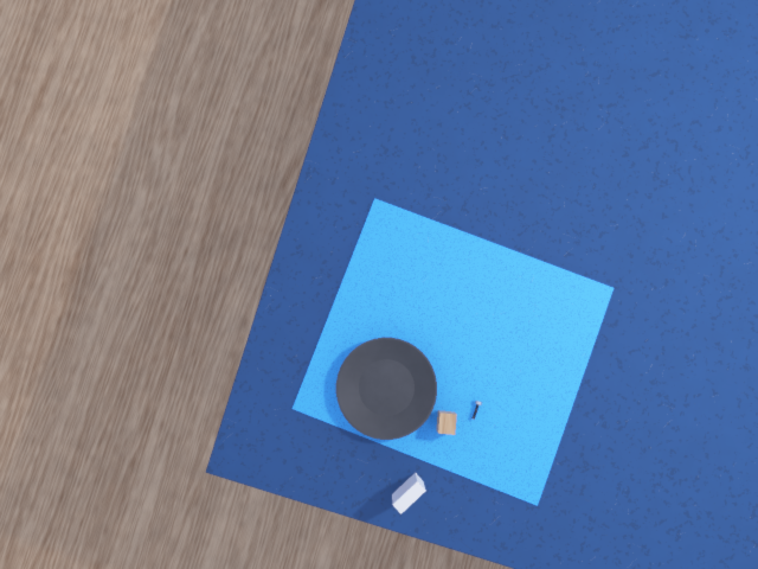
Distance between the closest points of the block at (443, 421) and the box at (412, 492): 2.8 in
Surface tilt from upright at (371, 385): 90 deg
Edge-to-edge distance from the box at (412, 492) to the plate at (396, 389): 2.3 in
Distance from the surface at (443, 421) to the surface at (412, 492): 4.4 in
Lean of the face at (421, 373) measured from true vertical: 59 deg
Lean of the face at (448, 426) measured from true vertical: 90 deg
